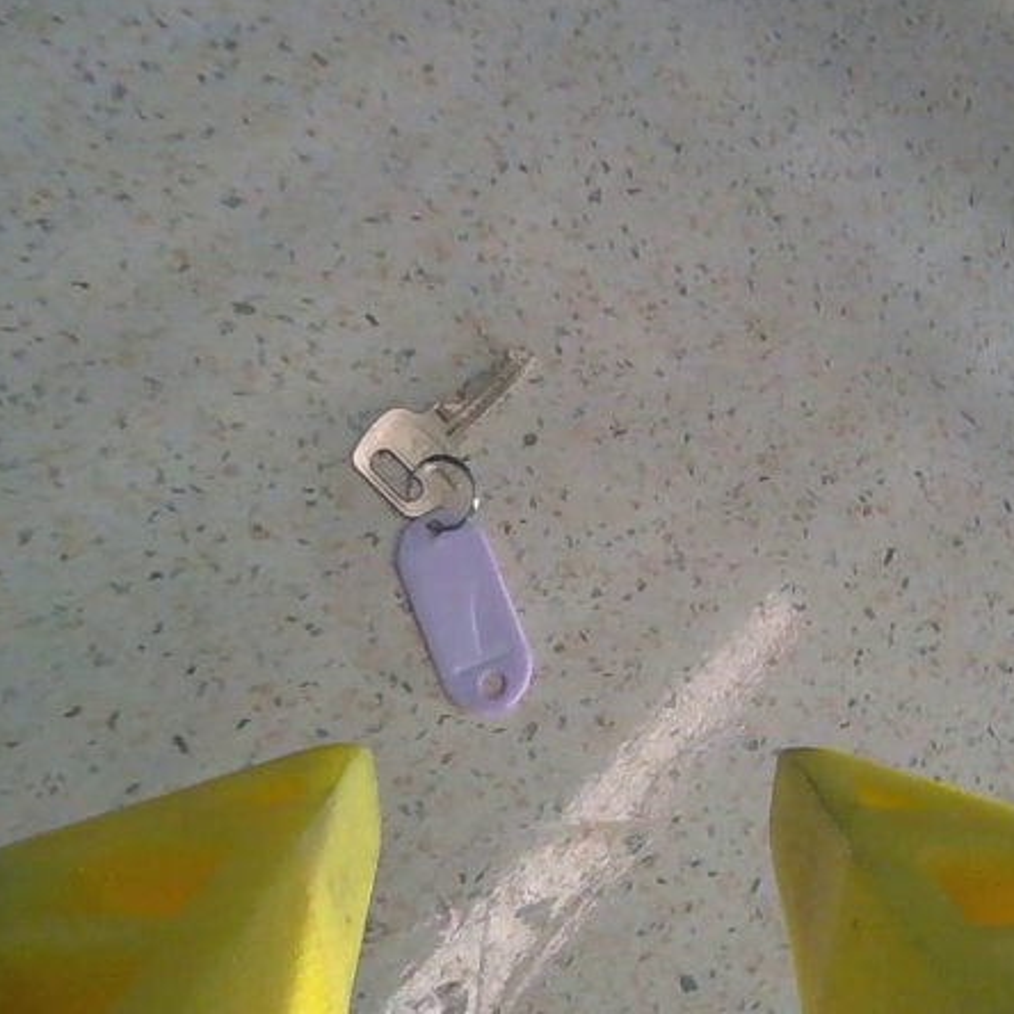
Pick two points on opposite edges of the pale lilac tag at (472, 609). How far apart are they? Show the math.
True size ≈ 2.2 cm
Edge pixels: (422, 629), (508, 596)
Size in pixels = √((508 - 422)² + (629 - 596)²) = 92 px
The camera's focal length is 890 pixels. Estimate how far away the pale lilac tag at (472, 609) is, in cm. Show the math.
Depth = focal length · true size / size in pixels = 890 · 2.2 / 92 = 21.3 cm
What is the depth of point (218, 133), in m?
0.210
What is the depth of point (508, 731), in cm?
20.9
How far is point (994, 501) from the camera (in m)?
0.271
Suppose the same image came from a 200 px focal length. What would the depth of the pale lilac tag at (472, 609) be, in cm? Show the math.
Depth = focal length · true size / size in pixels = 200 · 2.2 / 92 = 4.8 cm
